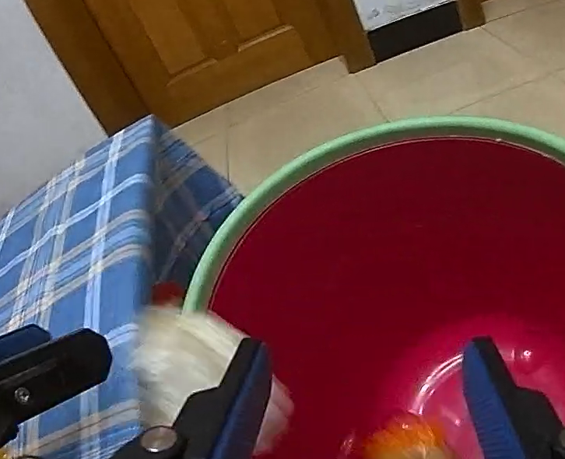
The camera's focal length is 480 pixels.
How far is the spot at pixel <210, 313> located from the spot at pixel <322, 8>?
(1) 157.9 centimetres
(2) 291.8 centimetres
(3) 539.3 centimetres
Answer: 1
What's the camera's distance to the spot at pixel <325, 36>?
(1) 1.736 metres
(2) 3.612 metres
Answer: 1
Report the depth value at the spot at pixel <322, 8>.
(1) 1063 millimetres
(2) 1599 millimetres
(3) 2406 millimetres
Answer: 2
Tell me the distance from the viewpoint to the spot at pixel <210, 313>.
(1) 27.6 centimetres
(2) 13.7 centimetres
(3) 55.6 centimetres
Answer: 1
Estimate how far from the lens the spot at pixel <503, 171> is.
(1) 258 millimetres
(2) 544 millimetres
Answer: 1
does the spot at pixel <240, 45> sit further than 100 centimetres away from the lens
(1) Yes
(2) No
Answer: 1
